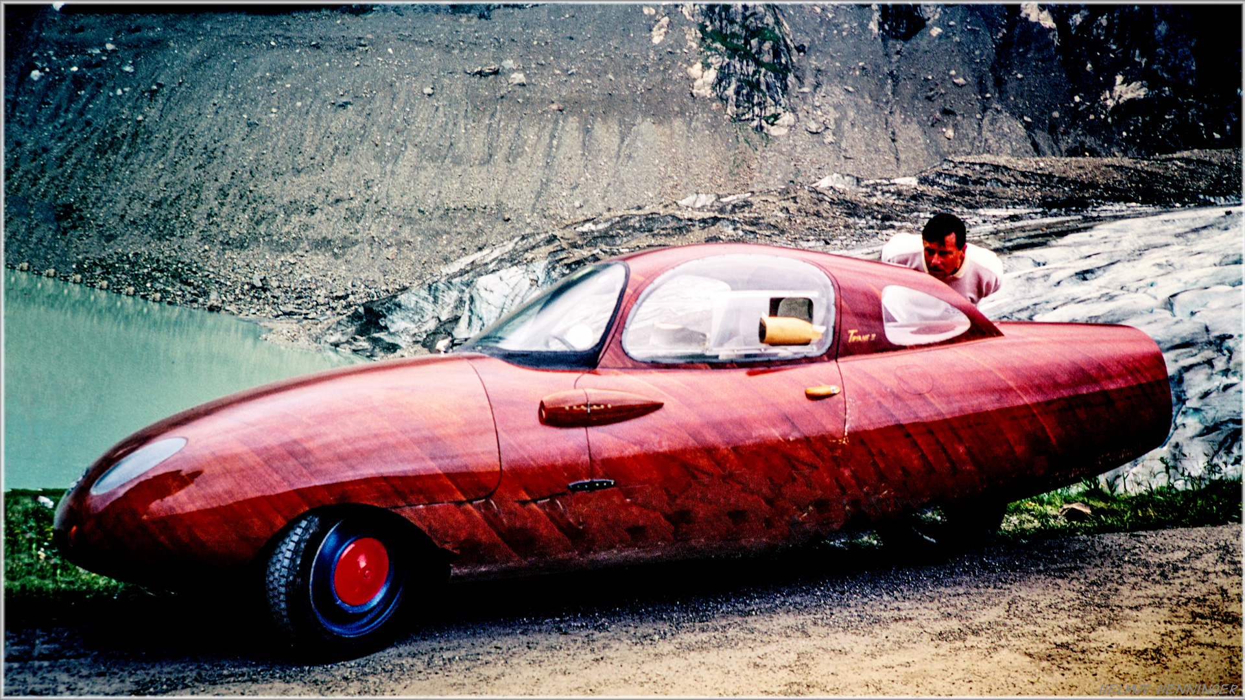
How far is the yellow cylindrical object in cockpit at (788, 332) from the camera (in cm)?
291.2
